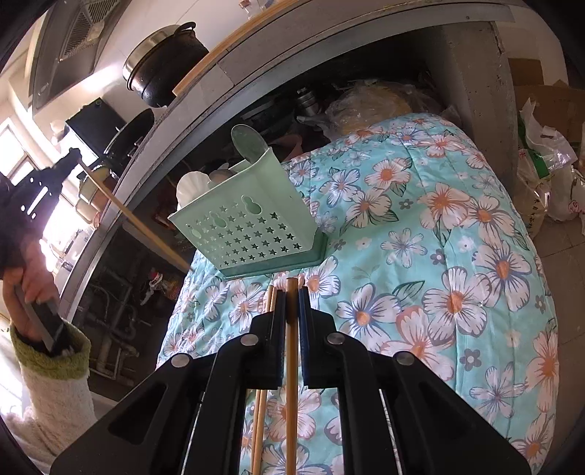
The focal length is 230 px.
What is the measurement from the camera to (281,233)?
0.263m

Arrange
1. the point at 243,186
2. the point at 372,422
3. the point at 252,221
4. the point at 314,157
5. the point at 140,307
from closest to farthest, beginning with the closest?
1. the point at 372,422
2. the point at 243,186
3. the point at 252,221
4. the point at 314,157
5. the point at 140,307

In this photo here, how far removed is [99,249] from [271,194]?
1.285 metres

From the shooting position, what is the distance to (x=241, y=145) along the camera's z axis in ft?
0.785

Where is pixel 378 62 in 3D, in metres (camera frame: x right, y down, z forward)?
(0.296, -0.600, 0.530)

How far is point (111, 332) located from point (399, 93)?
6.404 feet

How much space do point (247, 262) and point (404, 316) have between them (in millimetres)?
222

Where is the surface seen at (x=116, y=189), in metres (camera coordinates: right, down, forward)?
(-0.634, -0.189, 0.622)

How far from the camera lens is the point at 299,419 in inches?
6.69

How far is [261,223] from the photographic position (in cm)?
25.9

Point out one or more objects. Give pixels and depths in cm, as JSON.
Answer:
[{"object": "star-holed basket", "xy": [248, 226], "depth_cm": 26.8}, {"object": "white spoon", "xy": [190, 186], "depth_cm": 32.3}, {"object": "green spoon", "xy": [247, 141], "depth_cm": 23.4}]

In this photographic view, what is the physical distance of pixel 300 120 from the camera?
1.952 ft

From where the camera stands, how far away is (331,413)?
15.8 cm

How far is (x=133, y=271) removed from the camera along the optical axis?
1.341 m

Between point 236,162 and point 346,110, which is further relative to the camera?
point 236,162

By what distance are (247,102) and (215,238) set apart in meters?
0.286

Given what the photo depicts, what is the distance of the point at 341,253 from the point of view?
254 millimetres

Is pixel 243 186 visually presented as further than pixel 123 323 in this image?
No
